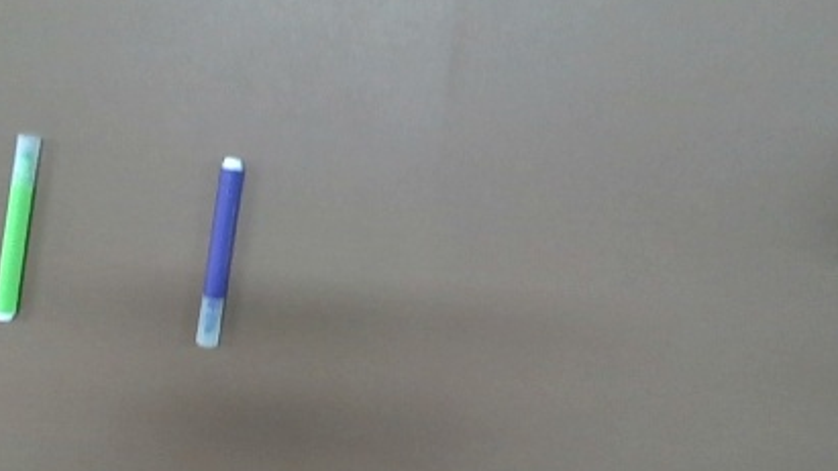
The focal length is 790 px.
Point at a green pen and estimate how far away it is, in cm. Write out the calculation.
Position in the image: (27, 143)
Opposite edges: (3, 321), (30, 136)
Apparent size = √((30 − 3)² + (321 − 136)²) = 187 px
Real size ≈ 13.4 cm
Depth = focal length × real size / apparent size = 790 × 13.4 / 187 = 56.6 cm
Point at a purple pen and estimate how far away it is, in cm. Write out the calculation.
Position in the image: (231, 172)
Opposite edges: (206, 347), (234, 158)
Apparent size = √((234 − 206)² + (347 − 158)²) = 191 px
Real size ≈ 13.5 cm
Depth = focal length × real size / apparent size = 790 × 13.5 / 191 = 55.8 cm
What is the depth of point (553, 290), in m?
0.544
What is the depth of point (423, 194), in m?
0.536
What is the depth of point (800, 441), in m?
0.554
